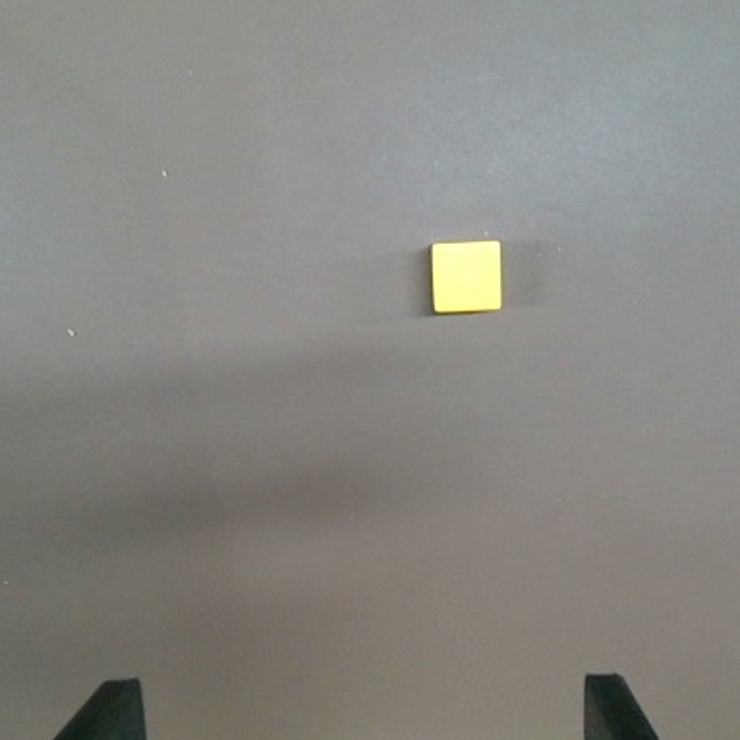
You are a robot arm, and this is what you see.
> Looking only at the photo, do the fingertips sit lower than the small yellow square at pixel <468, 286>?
Yes.
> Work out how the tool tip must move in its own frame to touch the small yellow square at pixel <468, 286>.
Right 0.056 metres / up 0.111 metres / forward 0.428 metres.
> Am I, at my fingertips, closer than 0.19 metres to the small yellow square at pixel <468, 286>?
No.
